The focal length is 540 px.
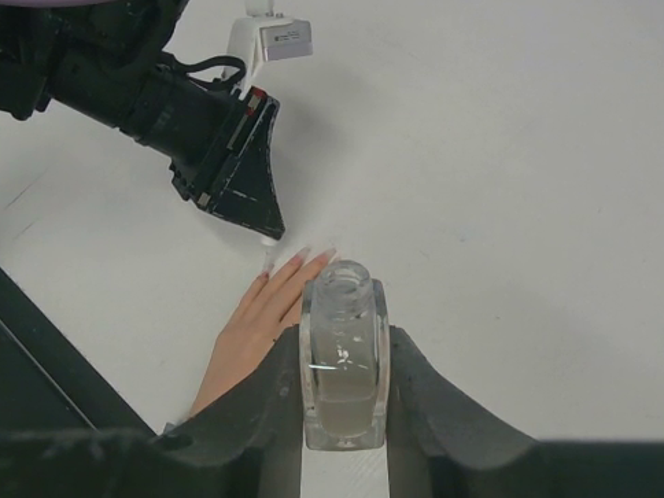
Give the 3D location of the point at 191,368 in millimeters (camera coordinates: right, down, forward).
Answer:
(-123, 105, 468)

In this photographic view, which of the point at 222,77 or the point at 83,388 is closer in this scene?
the point at 222,77

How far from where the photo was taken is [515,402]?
1.345ft

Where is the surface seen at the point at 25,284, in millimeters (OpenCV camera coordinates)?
(-304, 36, 537)

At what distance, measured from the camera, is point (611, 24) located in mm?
551

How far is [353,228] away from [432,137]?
0.406 feet

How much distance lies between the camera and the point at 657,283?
0.431 metres

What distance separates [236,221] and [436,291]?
179 mm

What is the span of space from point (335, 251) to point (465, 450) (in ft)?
1.397

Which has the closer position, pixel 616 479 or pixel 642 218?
pixel 616 479

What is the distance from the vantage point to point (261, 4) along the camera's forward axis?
1.335 feet

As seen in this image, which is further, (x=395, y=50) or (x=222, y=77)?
(x=395, y=50)

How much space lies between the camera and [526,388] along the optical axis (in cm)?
41.3

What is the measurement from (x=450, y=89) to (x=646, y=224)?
0.228 meters

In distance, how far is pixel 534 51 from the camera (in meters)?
0.553

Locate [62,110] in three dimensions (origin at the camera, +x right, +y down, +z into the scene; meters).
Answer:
(-0.309, -0.158, 0.629)

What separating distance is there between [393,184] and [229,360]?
0.729 feet

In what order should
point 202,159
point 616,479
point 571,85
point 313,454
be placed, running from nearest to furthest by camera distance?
point 616,479, point 202,159, point 313,454, point 571,85

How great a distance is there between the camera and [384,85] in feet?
1.858

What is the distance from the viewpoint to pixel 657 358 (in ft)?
1.333

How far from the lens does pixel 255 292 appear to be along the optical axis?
477 mm

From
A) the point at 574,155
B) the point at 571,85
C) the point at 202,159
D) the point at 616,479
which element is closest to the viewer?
the point at 616,479

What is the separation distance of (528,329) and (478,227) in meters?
0.103
